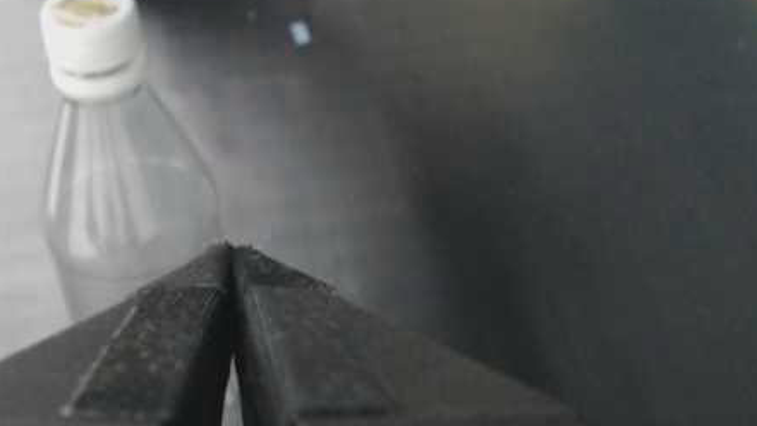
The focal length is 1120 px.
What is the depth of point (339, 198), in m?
0.561
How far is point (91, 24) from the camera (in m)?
0.351
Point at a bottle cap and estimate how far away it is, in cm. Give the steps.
Location: (90, 24)
Edge pixels: (47, 50), (140, 31)
Size in the image = √((140 − 47)² + (50 − 31)²) = 95 px
True size ≈ 3.1 cm
Distance = focal length × true size / size in the image = 1120 × 3.1 / 95 = 36.5 cm
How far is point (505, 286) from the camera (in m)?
0.512
